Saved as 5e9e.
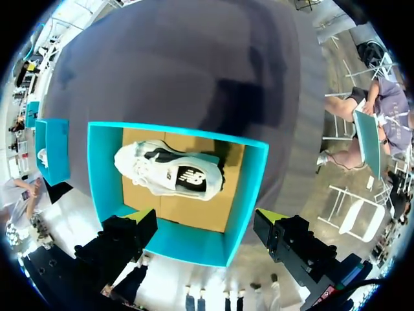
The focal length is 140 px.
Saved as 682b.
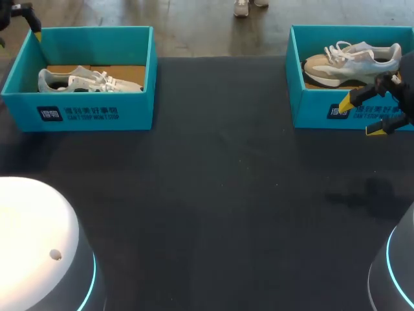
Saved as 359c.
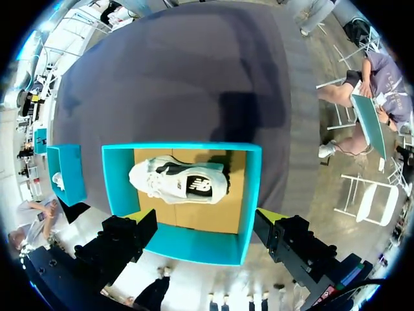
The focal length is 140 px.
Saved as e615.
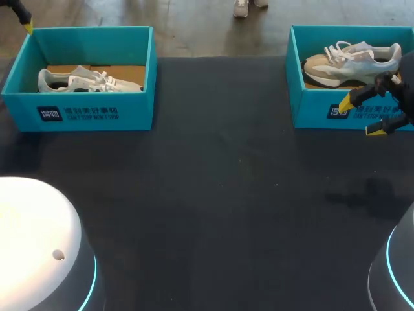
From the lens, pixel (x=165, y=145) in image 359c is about 0.248 m away.
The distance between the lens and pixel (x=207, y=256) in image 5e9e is 0.284 m.
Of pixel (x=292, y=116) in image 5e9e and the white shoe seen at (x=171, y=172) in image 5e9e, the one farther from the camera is pixel (x=292, y=116) in image 5e9e.
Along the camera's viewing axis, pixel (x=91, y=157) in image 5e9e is 0.243 m out.
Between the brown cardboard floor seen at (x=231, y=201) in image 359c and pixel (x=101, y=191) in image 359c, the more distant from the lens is pixel (x=101, y=191) in image 359c.
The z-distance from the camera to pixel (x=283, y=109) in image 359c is 0.326 m.
